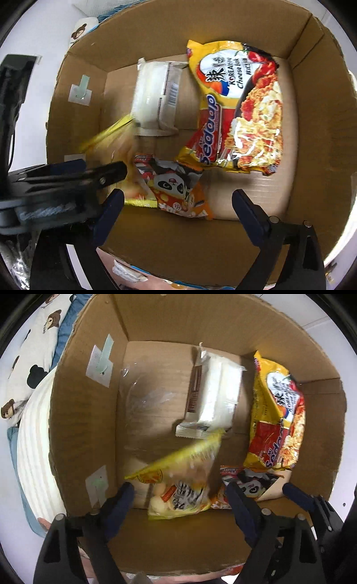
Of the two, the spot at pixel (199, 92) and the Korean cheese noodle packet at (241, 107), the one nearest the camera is the Korean cheese noodle packet at (241, 107).
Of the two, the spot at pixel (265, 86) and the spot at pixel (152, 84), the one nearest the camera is the spot at pixel (265, 86).
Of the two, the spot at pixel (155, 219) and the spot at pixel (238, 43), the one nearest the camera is the spot at pixel (238, 43).
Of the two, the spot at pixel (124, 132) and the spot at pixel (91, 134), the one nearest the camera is the spot at pixel (124, 132).
